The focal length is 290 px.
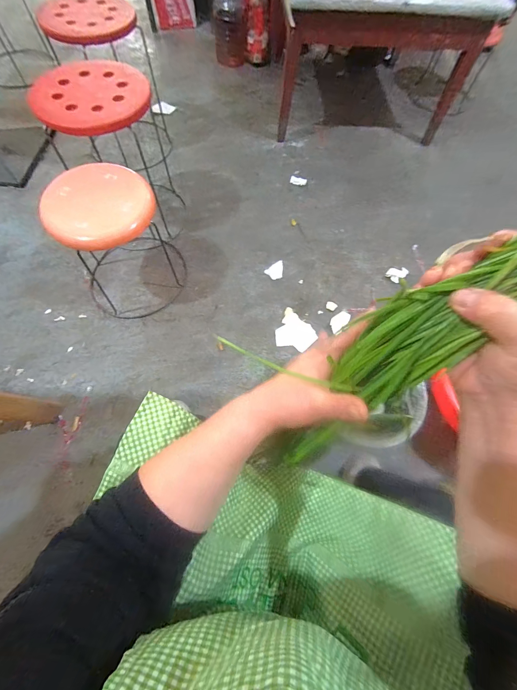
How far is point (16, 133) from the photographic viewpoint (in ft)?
4.012

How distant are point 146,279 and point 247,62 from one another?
5.149 ft

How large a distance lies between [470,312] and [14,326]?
1191 mm

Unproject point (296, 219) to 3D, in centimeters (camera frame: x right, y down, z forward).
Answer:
(15.7, -51.3, 117.5)

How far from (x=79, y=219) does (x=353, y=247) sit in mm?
929

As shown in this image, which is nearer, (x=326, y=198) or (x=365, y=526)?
(x=365, y=526)

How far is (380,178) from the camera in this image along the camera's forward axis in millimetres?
1327

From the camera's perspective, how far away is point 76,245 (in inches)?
27.29

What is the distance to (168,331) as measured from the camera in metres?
0.972

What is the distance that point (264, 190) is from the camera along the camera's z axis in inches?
49.15

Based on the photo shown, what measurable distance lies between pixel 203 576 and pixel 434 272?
378 mm

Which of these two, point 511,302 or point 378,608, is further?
point 378,608

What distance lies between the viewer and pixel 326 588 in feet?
1.219

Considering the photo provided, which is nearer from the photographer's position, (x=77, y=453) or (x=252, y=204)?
(x=77, y=453)

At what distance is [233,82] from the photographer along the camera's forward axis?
160.8 centimetres

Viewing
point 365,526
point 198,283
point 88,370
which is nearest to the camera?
point 365,526

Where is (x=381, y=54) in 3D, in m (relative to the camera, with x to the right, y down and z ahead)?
(0.723, -1.709, 1.689)

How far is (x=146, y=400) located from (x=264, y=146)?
1.458m

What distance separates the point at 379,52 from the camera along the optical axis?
1687mm

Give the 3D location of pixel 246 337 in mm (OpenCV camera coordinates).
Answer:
(-39, -26, 963)

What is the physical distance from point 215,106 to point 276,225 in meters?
0.895

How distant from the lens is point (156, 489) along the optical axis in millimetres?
268

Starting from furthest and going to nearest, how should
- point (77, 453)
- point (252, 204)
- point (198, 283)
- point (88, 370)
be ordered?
point (252, 204), point (198, 283), point (88, 370), point (77, 453)
